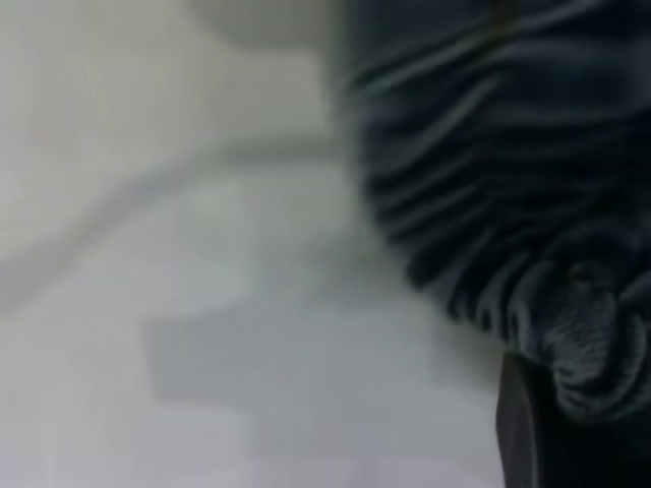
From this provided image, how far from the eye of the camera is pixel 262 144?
13.4 centimetres

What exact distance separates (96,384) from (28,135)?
57mm

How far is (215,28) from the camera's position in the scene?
0.128 meters

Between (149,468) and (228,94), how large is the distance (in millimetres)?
87

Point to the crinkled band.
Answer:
[488, 153]

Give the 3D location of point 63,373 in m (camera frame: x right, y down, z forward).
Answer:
(-0.060, 0.028, 0.141)

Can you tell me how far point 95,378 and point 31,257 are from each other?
0.100ft

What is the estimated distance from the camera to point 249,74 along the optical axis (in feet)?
0.428

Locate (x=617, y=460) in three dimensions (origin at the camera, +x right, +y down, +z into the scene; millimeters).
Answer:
(41, 30, 91)

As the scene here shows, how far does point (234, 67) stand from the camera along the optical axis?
0.427 ft

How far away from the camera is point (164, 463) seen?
0.478ft

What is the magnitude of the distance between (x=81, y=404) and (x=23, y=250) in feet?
0.121

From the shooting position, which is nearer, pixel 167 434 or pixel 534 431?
pixel 534 431

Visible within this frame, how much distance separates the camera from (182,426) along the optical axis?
0.146 meters

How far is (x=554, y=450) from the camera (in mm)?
90

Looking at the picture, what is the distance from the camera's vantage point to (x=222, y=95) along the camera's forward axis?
13.1cm

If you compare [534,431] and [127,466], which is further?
[127,466]
